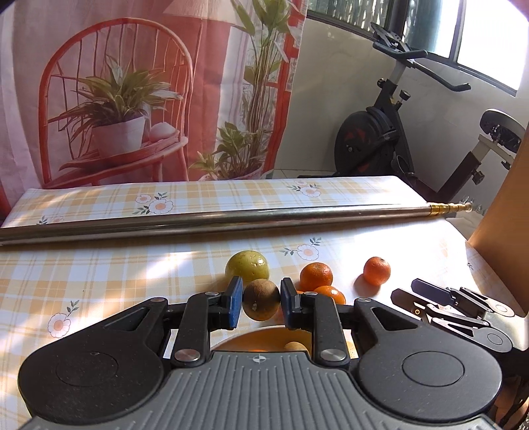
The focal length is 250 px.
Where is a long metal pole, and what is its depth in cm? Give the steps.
Pixel: (221, 221)
Opposite edges: (234, 210), (236, 230)
Size in the image = sqrt((236 - 234)**2 + (230 - 210)**2) = 20 px
Real size ~ 2.7 cm
Distance = focal length * real size / size in the image = 250 * 2.7 / 20 = 33.8 cm
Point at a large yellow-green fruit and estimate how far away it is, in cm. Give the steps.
Pixel: (248, 265)
Opposite edges: (224, 273), (266, 261)
Size in the image = sqrt((266 - 224)**2 + (273 - 261)**2) = 44 px
Real size ~ 4.5 cm
Distance = focal length * real size / size in the image = 250 * 4.5 / 44 = 25.6 cm
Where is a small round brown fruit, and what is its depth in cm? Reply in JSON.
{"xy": [261, 299], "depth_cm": 13.8}
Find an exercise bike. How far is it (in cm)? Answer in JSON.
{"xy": [372, 144], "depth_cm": 110.1}
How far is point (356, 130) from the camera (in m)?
1.22
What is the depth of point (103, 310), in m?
0.21
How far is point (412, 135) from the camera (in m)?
1.09
